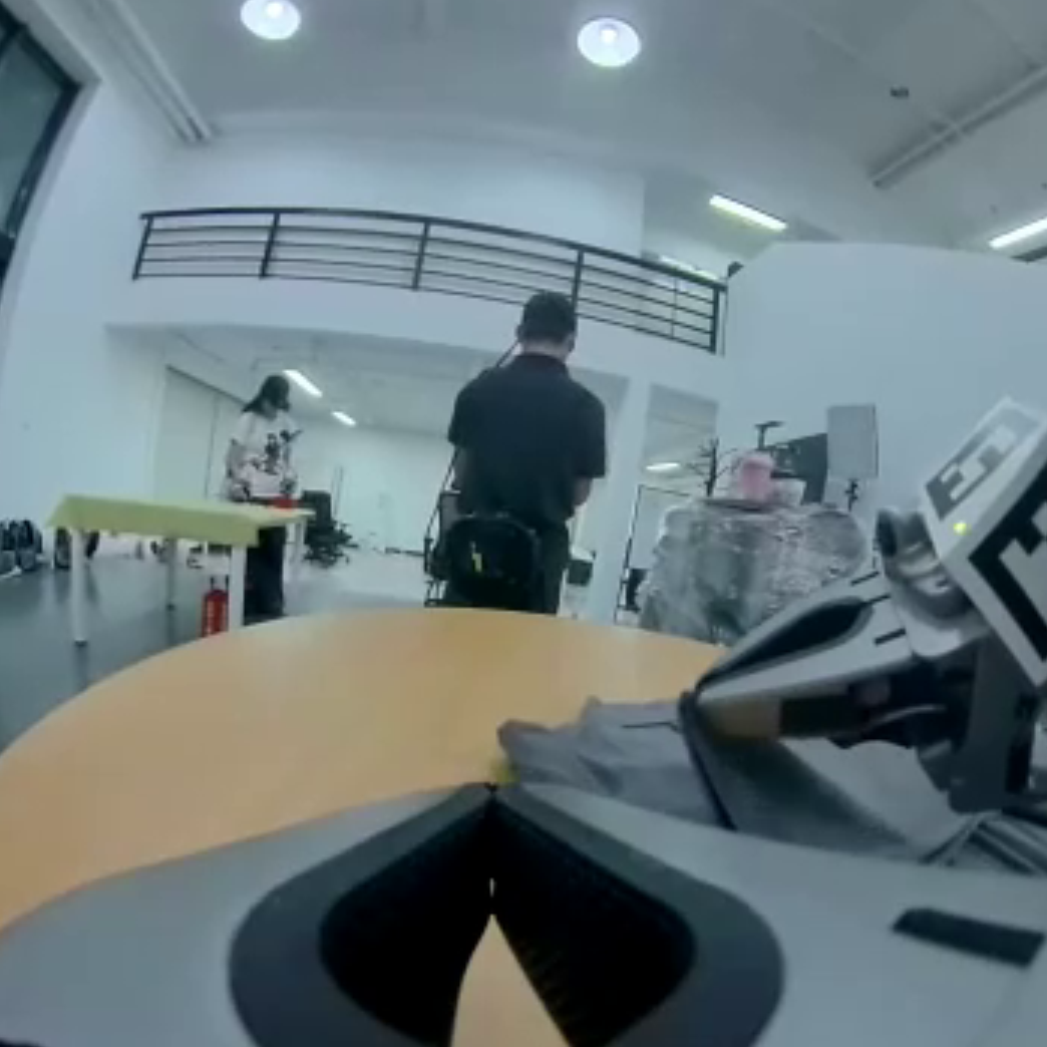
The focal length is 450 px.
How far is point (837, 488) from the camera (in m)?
2.165
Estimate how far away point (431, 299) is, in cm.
381.8
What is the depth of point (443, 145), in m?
3.763
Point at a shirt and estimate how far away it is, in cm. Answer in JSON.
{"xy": [528, 434], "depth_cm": 128.4}
